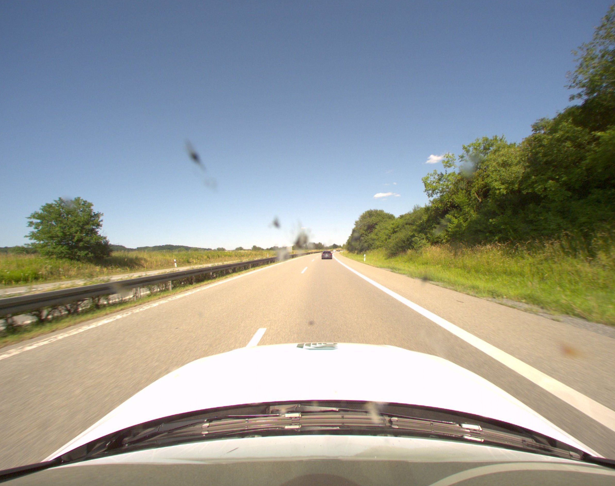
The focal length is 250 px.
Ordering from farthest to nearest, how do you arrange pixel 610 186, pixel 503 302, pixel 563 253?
pixel 610 186 → pixel 563 253 → pixel 503 302

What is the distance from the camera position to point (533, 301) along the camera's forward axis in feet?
22.1

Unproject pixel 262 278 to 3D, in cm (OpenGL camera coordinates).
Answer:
(-242, -192, -1343)

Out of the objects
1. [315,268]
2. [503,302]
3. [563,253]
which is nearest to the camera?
[503,302]

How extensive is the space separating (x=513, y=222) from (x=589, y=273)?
5.52 m

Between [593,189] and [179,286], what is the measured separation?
1766 cm

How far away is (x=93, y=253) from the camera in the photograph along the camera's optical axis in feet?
87.1

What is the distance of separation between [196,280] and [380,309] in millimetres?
9959

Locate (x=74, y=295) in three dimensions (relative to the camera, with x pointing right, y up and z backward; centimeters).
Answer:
(-539, -121, -591)

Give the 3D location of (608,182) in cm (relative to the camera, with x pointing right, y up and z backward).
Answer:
(1396, 277, -1124)

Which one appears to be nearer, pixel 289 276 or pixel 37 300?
pixel 37 300

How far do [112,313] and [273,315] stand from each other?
3.95m

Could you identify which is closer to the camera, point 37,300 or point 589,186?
point 37,300

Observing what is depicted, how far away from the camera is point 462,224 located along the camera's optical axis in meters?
19.5

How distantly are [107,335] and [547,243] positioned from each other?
16221 mm

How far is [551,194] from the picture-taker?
10722 mm

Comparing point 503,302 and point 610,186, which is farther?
point 610,186

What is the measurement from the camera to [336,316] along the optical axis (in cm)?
568

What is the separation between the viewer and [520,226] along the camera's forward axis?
41.7 feet

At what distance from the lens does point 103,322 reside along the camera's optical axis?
549 centimetres

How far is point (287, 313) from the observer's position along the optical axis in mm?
5981

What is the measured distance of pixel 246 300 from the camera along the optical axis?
24.9ft

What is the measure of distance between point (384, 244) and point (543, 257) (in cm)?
2917
